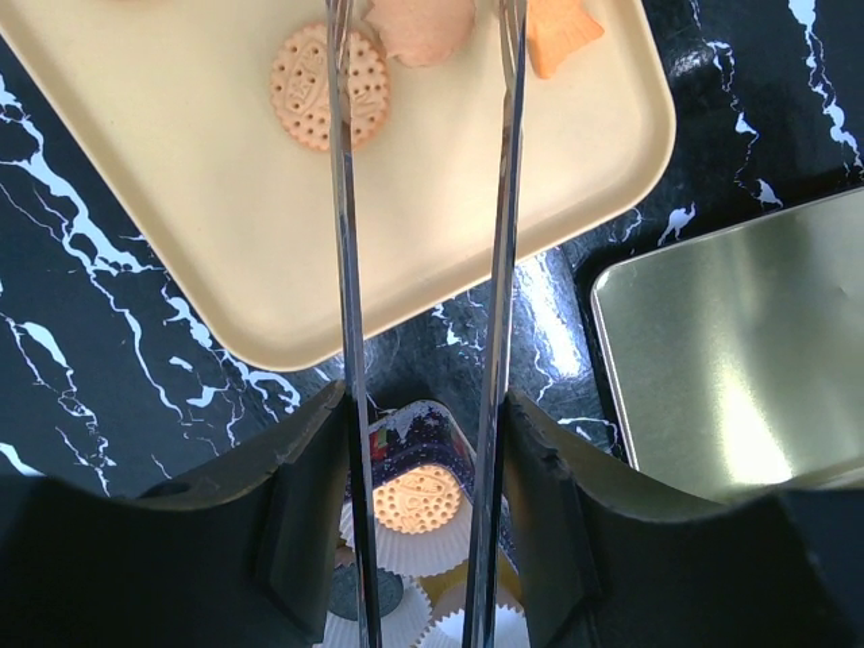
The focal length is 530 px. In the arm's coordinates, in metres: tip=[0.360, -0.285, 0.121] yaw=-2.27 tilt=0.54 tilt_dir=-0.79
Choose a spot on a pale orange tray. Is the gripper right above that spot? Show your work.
Pale orange tray: at (157, 81)
Going straight down, the gripper lands at: (418, 305)
Gap right in the image ≈ -0.106 m
Gap up in the image ≈ 0.092 m
Image right, in the arm's axes = (cos(yaw), sin(yaw)) = (cos(-2.27), sin(-2.27)) = (-0.644, -0.765)
Image up, in the arm's axes = (-sin(yaw), cos(yaw)) = (0.765, -0.644)
Move = gap right × image right + gap up × image up = -0.106 × (-0.644, -0.765) + 0.092 × (0.765, -0.644) = (0.139, 0.022) m
New position = tip + move = (0.360, -0.285) + (0.139, 0.022) = (0.499, -0.263) m
Length of the move = √(0.139² + 0.022²) = 0.141 m
Lined up (within 0.02 m)? 0.141 ≥ 0.02, so no
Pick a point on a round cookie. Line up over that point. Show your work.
Round cookie: at (419, 502)
Going straight down, the gripper lands at: (418, 305)
Gap right in the image ≈ 0.001 m
Gap up in the image ≈ -0.107 m
Image right, in the arm's axes = (cos(yaw), sin(yaw)) = (cos(-2.27), sin(-2.27)) = (-0.644, -0.765)
Image up, in the arm's axes = (-sin(yaw), cos(yaw)) = (0.765, -0.644)
Move = gap right × image right + gap up × image up = 0.001 × (-0.644, -0.765) + (-0.107) × (0.765, -0.644) = (-0.082, 0.068) m
New position = tip + move = (0.360, -0.285) + (-0.082, 0.068) = (0.278, -0.217) m
Length of the move = √((-0.082)² + 0.068²) = 0.107 m
Lined up before the move (within 0.02 m)? 0.107 ≥ 0.02, so no
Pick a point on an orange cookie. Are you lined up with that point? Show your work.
Orange cookie: at (299, 74)
Going straight down, the gripper lands at: (418, 305)
Gap right in the image ≈ -0.047 m
Gap up in the image ≈ 0.094 m
Image right, in the arm's axes = (cos(yaw), sin(yaw)) = (cos(-2.27), sin(-2.27)) = (-0.644, -0.765)
Image up, in the arm's axes = (-sin(yaw), cos(yaw)) = (0.765, -0.644)
Move = gap right × image right + gap up × image up = -0.047 × (-0.644, -0.765) + 0.094 × (0.765, -0.644) = (0.102, -0.025) m
New position = tip + move = (0.360, -0.285) + (0.102, -0.025) = (0.462, -0.310) m
Length of the move = √(0.102² + (-0.025)²) = 0.105 m
Lined up (within 0.02 m)? 0.105 ≥ 0.02, so no
